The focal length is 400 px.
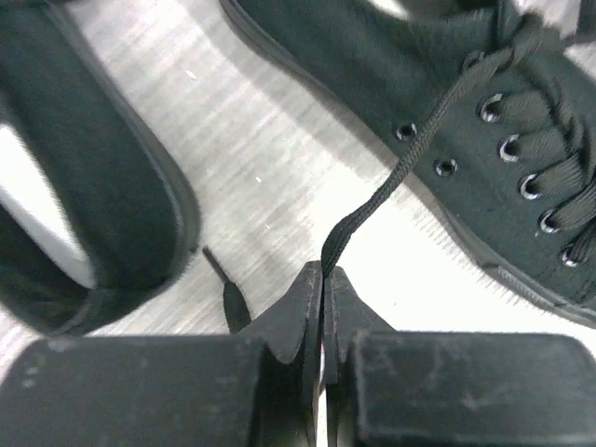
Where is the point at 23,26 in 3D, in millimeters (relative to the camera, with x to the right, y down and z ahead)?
(-90, -65, 140)

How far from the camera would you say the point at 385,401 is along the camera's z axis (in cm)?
3.1

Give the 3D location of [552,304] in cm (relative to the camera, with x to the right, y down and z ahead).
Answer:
(10.8, 3.5, 16.2)

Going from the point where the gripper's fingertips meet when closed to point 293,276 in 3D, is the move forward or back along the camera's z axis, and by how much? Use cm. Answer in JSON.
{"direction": "forward", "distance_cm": 3.7}

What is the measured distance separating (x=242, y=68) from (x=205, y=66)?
0.052 ft

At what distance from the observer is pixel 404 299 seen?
18.9 centimetres

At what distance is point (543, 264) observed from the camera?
149mm

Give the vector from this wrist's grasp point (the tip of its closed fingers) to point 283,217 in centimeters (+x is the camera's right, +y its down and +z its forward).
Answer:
(-1.5, -2.1, 3.5)

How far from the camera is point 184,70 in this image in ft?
0.581

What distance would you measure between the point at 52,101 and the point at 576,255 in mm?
189

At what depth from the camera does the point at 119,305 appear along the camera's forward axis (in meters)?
0.120

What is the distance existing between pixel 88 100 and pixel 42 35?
0.084 feet

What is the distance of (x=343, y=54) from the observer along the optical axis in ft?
0.429

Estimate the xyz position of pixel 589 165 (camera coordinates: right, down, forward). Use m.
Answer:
(0.103, -0.021, 0.134)

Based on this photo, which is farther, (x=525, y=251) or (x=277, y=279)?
(x=277, y=279)

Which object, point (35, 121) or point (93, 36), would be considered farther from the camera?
point (93, 36)

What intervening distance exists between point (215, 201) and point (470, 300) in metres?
0.130

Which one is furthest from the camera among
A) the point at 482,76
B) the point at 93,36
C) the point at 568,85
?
the point at 93,36

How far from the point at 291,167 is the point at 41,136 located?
93 mm

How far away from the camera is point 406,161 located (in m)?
0.133

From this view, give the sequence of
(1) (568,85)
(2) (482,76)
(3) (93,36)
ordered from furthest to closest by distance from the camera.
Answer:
(3) (93,36) > (1) (568,85) > (2) (482,76)

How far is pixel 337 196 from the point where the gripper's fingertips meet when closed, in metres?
0.048

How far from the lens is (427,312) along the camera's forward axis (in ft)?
0.622

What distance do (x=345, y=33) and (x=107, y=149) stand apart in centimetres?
8.7

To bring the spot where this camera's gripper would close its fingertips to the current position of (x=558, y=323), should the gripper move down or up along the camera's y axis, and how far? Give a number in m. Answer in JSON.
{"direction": "down", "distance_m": 0.032}

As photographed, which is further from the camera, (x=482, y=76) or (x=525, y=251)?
(x=525, y=251)

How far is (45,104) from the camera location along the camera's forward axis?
5.25 inches
